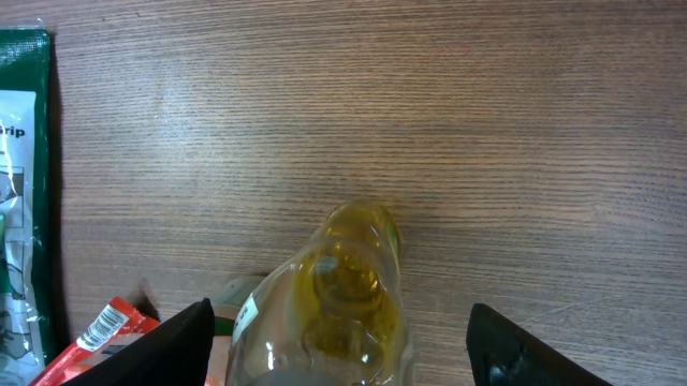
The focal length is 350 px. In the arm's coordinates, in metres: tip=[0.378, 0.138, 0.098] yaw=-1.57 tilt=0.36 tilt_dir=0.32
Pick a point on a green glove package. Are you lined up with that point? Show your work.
Green glove package: at (27, 346)
Going straight down, the gripper lands at: (363, 235)
Gap right in the image ≈ -0.222 m
Gap up in the image ≈ -0.080 m
Image right, in the arm's axes = (cos(yaw), sin(yaw)) = (cos(-1.57), sin(-1.57)) = (0.001, -1.000)
Image up, in the arm's axes = (-sin(yaw), cos(yaw)) = (1.000, 0.001)
Move = gap right * image right + gap up * image up = -0.222 * (0.001, -1.000) + (-0.080) * (1.000, 0.001) = (-0.080, 0.222) m
Target = tip + move = (0.378, 0.138) + (-0.080, 0.222) = (0.298, 0.360) m
Length of the move = sqrt((-0.080)^2 + 0.222^2) = 0.236 m
Lined up (within 0.02 m)? 0.236 >= 0.02, so no
